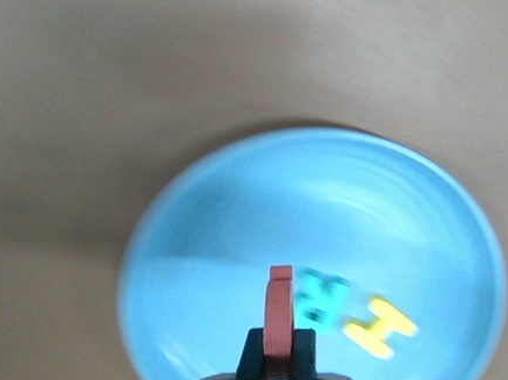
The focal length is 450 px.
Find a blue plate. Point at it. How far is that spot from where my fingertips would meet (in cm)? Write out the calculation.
Where the fingertips would meet: pixel (282, 351), depth ≈ 16.4 cm
Blue plate: pixel (372, 226), depth ≈ 23.6 cm
Forward = object depth − fingertip depth = 23.6 − 16.4 = 7.2 cm
Right of the fingertips ≈ 4.3 cm
Down from the fingertips ≈ -4.0 cm
Distance = √(forward² + right² + down²) = √(7.2² + 4.3² + (-4.0)²) = 9.3 cm
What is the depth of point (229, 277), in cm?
24.0
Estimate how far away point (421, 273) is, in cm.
24.6
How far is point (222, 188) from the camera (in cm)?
22.1
